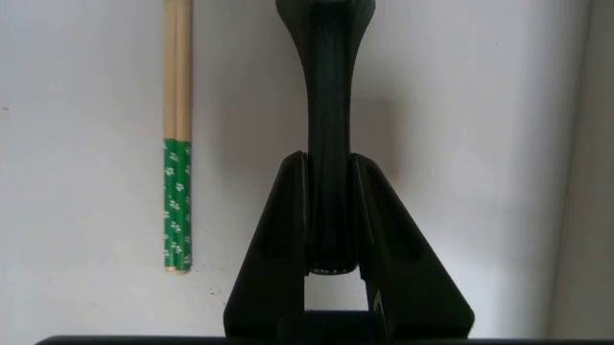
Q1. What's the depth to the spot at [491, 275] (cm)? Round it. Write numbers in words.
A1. eighteen centimetres

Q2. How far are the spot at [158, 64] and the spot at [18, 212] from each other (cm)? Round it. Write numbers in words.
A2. twelve centimetres

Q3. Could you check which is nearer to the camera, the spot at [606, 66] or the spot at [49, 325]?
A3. the spot at [606, 66]

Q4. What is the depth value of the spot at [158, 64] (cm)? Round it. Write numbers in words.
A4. eighteen centimetres

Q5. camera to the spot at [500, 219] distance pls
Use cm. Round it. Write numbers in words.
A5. eighteen centimetres

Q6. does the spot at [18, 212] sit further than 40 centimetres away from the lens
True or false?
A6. false

